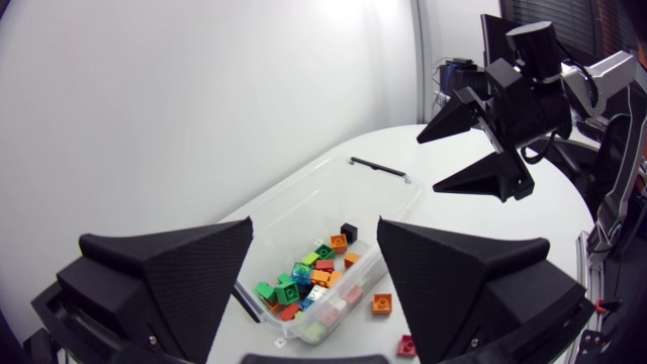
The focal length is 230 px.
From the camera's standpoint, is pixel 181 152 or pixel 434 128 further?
pixel 181 152

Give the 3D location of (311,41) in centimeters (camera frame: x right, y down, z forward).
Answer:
(-0.7, -39.9, 66.9)

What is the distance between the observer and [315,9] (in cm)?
63.9

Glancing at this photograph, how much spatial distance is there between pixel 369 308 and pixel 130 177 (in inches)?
21.69

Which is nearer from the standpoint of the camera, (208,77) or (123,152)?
(123,152)

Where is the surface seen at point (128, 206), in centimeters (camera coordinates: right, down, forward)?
(-43.1, 9.8, 39.9)

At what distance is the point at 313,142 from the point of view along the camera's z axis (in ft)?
2.613

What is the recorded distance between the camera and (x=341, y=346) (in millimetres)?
271

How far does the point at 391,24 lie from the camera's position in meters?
0.976

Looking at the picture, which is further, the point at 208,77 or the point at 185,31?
the point at 208,77

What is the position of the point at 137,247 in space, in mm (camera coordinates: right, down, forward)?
(-45, 21, 43)

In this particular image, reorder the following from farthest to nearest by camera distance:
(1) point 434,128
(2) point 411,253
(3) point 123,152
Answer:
(3) point 123,152 → (1) point 434,128 → (2) point 411,253

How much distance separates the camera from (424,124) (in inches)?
36.62

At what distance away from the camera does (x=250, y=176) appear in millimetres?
643

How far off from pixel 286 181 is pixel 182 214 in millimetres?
329

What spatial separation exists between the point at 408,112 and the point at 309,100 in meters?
0.848

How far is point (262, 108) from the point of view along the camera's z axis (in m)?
0.613

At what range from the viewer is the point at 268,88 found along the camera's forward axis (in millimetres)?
609

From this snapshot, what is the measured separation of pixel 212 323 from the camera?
0.200ft

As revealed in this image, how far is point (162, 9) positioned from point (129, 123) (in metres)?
0.263

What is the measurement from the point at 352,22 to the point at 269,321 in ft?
3.113

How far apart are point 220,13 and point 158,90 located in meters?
0.240

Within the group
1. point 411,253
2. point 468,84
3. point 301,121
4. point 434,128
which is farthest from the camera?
point 468,84
